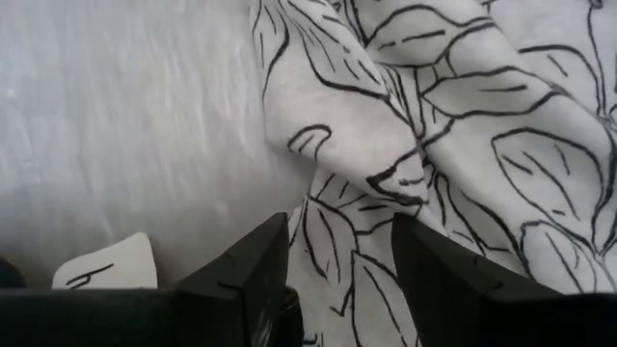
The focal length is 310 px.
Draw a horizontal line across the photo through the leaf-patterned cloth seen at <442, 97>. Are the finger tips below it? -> Yes.
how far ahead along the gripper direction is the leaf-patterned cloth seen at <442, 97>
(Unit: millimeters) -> 25 millimeters in the pointing direction.
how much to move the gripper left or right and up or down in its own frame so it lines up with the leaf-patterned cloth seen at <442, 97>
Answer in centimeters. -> Go 4.0 centimeters right and 4.2 centimeters up.
